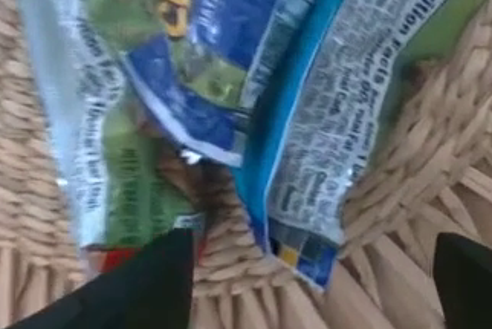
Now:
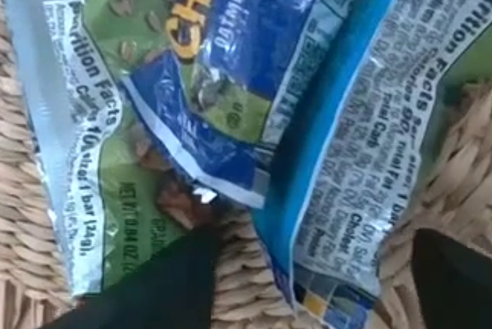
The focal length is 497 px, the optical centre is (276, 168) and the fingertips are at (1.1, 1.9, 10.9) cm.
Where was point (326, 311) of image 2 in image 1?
[298, 261]
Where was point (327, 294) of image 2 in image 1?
[299, 246]
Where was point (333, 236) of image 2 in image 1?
[302, 191]
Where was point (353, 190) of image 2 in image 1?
[319, 151]
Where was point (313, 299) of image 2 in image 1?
[288, 251]
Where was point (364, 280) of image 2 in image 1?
[329, 230]
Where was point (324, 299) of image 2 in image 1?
[296, 250]
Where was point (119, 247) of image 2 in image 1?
[121, 205]
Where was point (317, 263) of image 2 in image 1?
[289, 216]
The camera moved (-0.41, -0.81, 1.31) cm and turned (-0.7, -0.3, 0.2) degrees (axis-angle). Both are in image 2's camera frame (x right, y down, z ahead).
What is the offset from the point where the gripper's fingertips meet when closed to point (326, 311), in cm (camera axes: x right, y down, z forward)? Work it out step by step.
In image 1: (298, 261)
Lens distortion: small
Corrected for the turn = (298, 261) rotated by (0.7, 0.3, -0.2) degrees = (301, 255)
Shift in y = 255 - 311 = -56 px
Pixels from centre = 255 - 168 = 87 px
Depth = (focal length * move down - pixels from centre * move ahead) / shift = (497 * (-0.81) - 87 * 1.31) / (-56) = (-402.57 - 113.97) / (-56) = -516.54 / (-56) = 9.2 cm
Right of the camera = (x - centre x) * depth / focal length = (326 - 276) * 9.2 / 497 = 0.9 cm
Down from the camera = (y - centre y) * depth / focal length = (311 - 168) * 9.2 / 497 = 2.6 cm
From the fingertips = (right, down, depth) - fingertips = (0.9, 2.6, 9.2) - (1.1, 1.9, 10.9) = (-0.2, 0.7, -1.7) cm
Is that point where the fingertips would close? yes
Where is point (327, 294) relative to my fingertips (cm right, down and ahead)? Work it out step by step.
In image 1: (299, 246)
Lens distortion: small
Corrected for the turn = (299, 246) rotated by (0.7, 0.3, -0.2) degrees = (302, 240)
Shift in y = 240 - 294 = -54 px
Pixels from centre = 240 - 168 = 72 px
Depth = (focal length * move down - pixels from centre * move ahead) / shift = (497 * (-0.81) - 72 * 1.31) / (-54) = (-402.57 - 94.32) / (-54) = -496.89 / (-54) = 9.2 cm
Right of the camera = (x - centre x) * depth / focal length = (327 - 276) * 9.2 / 497 = 0.9 cm
Down from the camera = (y - centre y) * depth / focal length = (294 - 168) * 9.2 / 497 = 2.3 cm
From the fingertips = (right, down, depth) - fingertips = (0.9, 2.3, 9.2) - (1.1, 1.9, 10.9) = (-0.2, 0.4, -1.7) cm
Is that point where the fingertips would close? yes
